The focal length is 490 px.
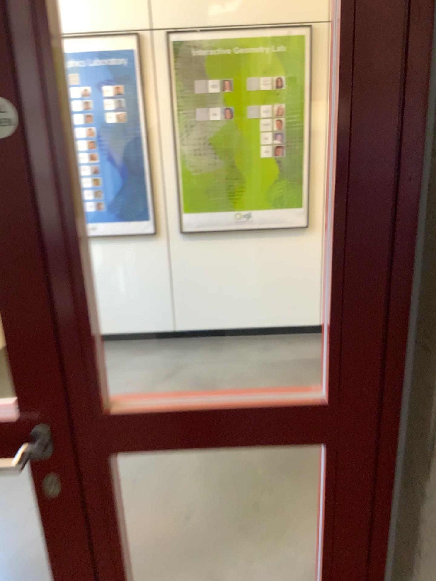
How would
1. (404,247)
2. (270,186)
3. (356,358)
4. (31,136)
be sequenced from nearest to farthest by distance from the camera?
(31,136), (404,247), (356,358), (270,186)

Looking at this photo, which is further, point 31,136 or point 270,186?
point 270,186

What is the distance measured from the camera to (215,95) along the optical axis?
3.20 meters

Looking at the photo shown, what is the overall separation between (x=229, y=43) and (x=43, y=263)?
2753mm

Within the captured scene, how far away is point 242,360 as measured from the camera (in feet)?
11.3

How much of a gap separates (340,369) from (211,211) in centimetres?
263

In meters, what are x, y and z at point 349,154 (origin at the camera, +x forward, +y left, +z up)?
(0.74, -0.20, 0.20)

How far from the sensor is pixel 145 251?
140 inches

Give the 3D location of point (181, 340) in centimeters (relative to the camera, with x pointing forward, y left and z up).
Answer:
(373, 27, -43)

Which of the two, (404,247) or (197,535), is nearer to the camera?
(404,247)

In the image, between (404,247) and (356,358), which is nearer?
(404,247)

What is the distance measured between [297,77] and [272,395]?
2735 millimetres

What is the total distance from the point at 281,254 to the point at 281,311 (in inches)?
17.8

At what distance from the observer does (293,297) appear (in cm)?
369

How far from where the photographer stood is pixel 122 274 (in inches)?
142

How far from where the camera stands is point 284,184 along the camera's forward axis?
11.0 ft

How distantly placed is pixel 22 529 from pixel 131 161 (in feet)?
7.53

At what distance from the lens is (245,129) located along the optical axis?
10.7ft

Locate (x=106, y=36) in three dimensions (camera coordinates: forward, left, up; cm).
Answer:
(309, 69, 156)

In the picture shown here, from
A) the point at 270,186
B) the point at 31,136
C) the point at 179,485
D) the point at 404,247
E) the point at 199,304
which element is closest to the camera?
the point at 31,136

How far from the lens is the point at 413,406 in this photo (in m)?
0.85

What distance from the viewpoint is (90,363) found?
2.81 ft

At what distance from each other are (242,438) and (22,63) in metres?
0.70
